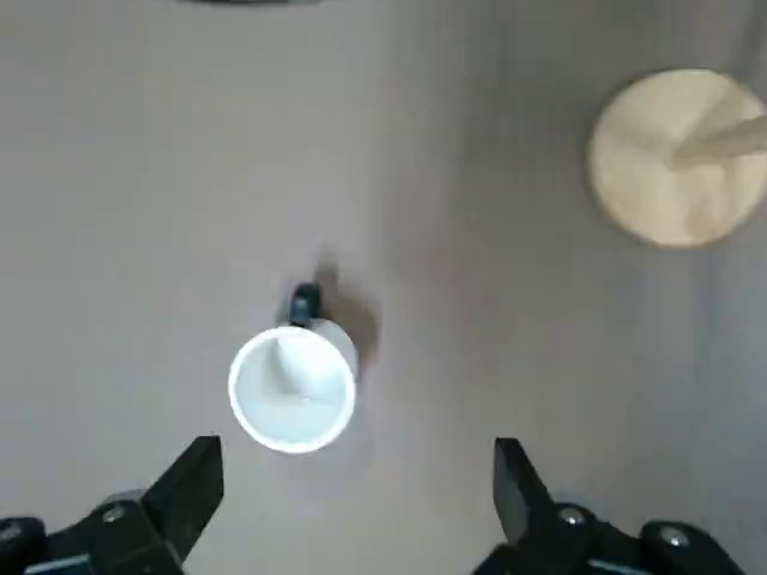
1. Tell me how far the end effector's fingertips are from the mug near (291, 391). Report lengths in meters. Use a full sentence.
Measured at the fingertips, my distance to the mug near (291, 391) is 0.292 m.
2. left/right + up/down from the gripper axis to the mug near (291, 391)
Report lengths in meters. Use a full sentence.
To center the mug near (291, 391) on the tool axis, the gripper moves 0.084 m to the left and 0.075 m down.
